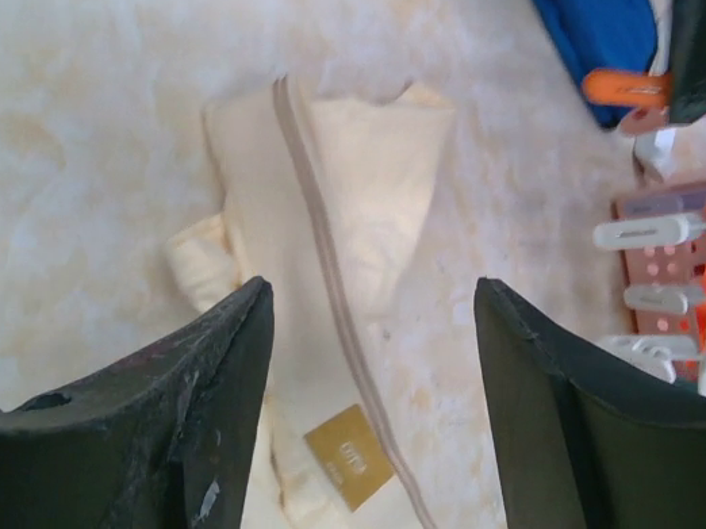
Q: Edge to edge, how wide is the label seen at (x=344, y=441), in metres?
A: 0.026m
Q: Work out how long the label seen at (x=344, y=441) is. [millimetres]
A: 36mm
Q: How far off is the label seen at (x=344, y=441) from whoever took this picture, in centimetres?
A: 24.4cm
